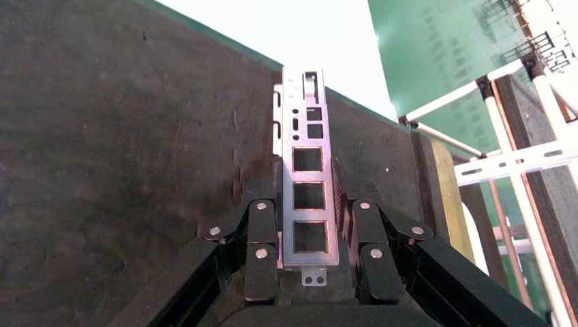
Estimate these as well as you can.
Input: Please determine how far apart the tray @ (x=123, y=157) and the spot at (x=178, y=135) are.
(A) 3.0cm (B) 0.8cm (C) 1.9cm (D) 1.2cm
Output: A
Input: I want to know how far the tray @ (x=123, y=157) is from the camera.
(A) 14.3cm (B) 3.2cm (C) 6.8cm (D) 1.5cm
Output: A
Input: Compute the depth of the spot at (x=115, y=264) in camera coordinates.
(A) 13.2cm (B) 9.2cm
Output: A
Input: Depth check: which is nearer the camera, the spot at (x=97, y=116) or the spot at (x=174, y=78)?
(A) the spot at (x=97, y=116) (B) the spot at (x=174, y=78)
Output: A
Input: How much distance separates the camera from the spot at (x=93, y=121)?
(A) 24.8cm (B) 13.8cm
Output: B
Input: For this photo, is the spot at (x=178, y=135) or the spot at (x=165, y=276) closer to the camera?
(A) the spot at (x=165, y=276) (B) the spot at (x=178, y=135)
Output: A
